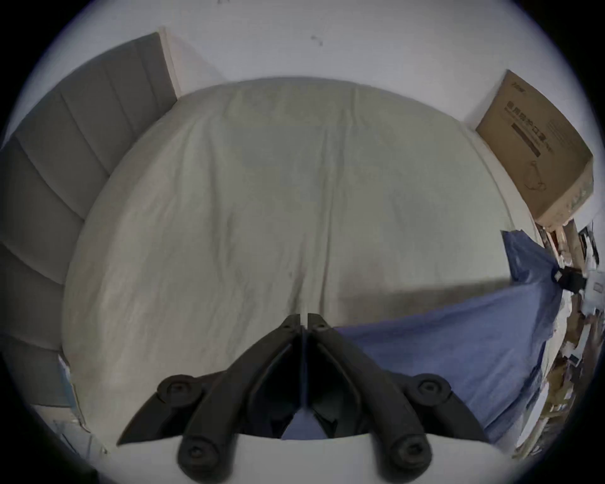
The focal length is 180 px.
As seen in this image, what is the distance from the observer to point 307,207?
0.223 metres

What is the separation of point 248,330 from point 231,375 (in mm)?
119

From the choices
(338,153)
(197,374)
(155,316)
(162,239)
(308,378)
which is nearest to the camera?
(308,378)

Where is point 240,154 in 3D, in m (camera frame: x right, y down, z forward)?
(-0.104, -0.148, 0.265)

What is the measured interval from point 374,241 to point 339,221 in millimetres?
50

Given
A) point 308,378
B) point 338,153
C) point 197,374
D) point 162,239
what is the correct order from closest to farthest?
point 308,378, point 197,374, point 162,239, point 338,153

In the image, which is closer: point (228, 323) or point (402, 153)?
point (228, 323)

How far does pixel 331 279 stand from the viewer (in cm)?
18.7

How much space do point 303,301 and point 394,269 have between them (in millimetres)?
113

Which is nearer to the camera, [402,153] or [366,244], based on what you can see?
[366,244]

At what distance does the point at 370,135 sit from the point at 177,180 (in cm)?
37.2

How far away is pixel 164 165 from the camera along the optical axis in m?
0.259

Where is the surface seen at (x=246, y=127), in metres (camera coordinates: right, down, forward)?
(-0.113, -0.232, 0.303)

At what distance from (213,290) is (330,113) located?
420mm

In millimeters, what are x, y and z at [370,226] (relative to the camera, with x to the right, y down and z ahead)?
(85, -20, 217)

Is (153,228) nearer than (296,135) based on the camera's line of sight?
Yes

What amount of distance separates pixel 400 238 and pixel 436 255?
0.064 meters

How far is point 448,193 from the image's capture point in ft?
0.853

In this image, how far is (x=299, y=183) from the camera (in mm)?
240

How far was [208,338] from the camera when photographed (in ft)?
0.508

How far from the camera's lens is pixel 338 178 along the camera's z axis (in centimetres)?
24.8

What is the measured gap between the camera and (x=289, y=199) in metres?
0.227

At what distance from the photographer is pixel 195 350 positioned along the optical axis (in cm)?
14.7
